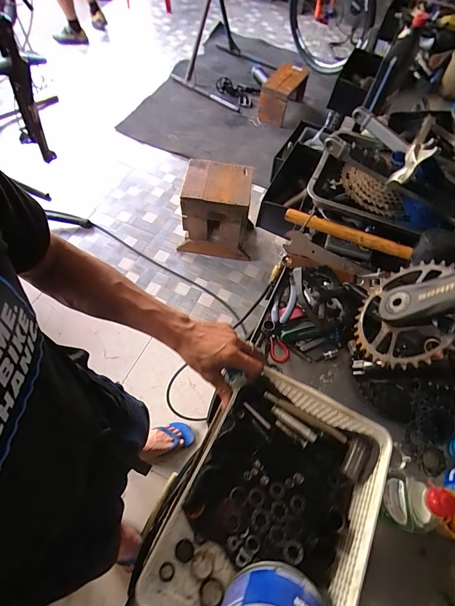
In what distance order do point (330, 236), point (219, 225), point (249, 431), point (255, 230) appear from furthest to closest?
point (255, 230) > point (219, 225) > point (330, 236) > point (249, 431)

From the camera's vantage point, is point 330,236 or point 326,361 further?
point 330,236

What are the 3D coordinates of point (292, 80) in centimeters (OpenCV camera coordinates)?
(43.2, -147.4, 217.2)

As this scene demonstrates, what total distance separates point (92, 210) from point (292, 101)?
1.57m

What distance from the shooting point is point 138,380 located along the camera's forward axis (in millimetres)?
1418

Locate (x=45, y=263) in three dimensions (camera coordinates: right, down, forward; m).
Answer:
(-0.260, -0.057, 0.469)

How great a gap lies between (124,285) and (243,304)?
1161 mm

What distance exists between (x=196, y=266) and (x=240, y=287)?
259 millimetres

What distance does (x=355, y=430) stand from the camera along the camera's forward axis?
52.9 cm

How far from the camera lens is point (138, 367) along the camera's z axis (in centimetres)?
143.5

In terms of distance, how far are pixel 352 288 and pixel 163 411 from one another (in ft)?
3.35

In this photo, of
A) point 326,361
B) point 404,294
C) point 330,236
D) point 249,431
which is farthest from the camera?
point 330,236

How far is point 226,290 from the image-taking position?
1.65m

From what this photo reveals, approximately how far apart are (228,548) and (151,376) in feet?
3.35

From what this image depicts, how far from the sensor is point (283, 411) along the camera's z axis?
0.56 metres

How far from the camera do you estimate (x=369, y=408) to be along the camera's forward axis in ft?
1.92

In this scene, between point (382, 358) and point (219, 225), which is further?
point (219, 225)

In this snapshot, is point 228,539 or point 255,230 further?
point 255,230

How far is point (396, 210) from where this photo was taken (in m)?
0.69

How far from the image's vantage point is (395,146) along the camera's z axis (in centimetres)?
73.6

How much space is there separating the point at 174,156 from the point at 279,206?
1292mm

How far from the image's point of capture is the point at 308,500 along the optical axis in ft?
1.65

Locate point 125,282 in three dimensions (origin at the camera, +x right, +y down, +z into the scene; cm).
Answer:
(-15.5, -3.1, 49.5)
